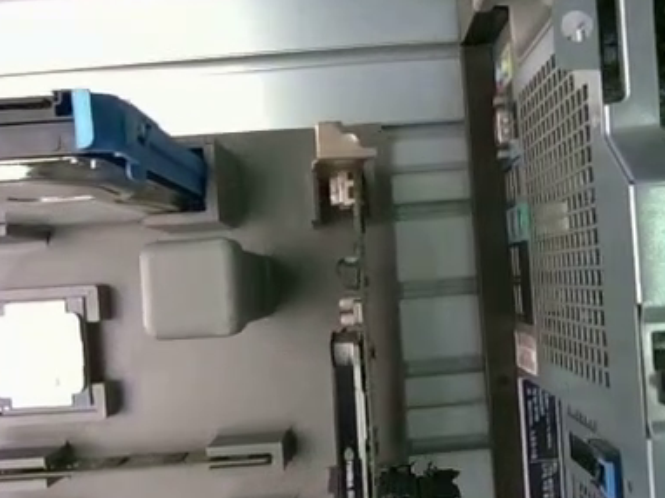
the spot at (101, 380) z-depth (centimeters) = 34
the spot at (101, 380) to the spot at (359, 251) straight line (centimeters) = 16
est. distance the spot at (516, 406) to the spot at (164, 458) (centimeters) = 17
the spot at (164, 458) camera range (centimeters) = 33
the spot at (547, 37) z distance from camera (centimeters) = 24
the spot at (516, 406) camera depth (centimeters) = 32
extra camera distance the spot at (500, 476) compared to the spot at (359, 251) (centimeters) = 5
